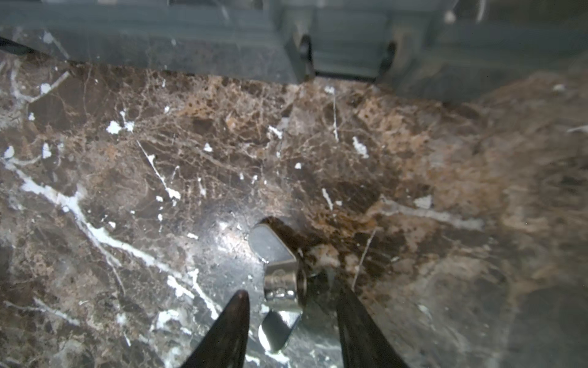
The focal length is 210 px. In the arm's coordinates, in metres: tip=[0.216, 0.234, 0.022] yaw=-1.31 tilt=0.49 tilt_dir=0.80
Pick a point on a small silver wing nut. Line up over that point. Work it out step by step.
Small silver wing nut: at (282, 280)
Where the gripper would land: (291, 300)
Error right in the picture ≈ -0.003 m
Error up in the picture ≈ 0.011 m
Picture right, in the arm's axes = (cos(yaw), sin(yaw)) = (cos(-1.31), sin(-1.31)) = (0.258, -0.966)
Picture up, in the arm's axes = (-sin(yaw), cos(yaw)) = (0.966, 0.258)
Move = error right · picture right + error up · picture up = -0.003 · (0.258, -0.966) + 0.011 · (0.966, 0.258) = (0.010, 0.006) m
New position = tip + move = (0.216, 0.234) + (0.010, 0.006) = (0.226, 0.240) m
Distance to move = √(0.010² + 0.006²) = 0.012 m
Lined up to begin with (within 0.02 m)? 0.012 < 0.02, so yes
